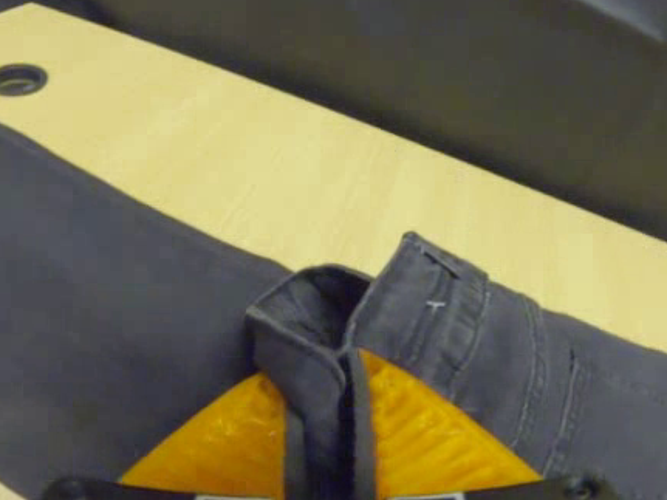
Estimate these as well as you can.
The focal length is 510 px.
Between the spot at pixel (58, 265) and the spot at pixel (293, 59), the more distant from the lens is the spot at pixel (293, 59).
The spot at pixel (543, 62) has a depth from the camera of 14.2 inches.
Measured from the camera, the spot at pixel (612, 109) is 14.6 inches away.
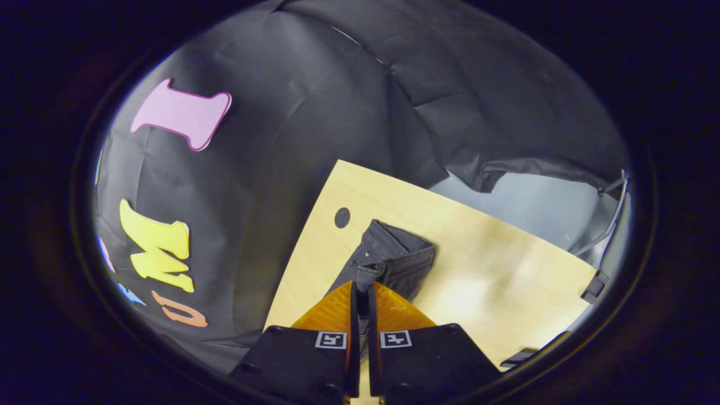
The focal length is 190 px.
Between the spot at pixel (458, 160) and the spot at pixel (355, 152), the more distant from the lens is the spot at pixel (458, 160).
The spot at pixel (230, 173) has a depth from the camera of 14.2 inches.
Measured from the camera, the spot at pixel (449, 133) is 28.0 inches away.
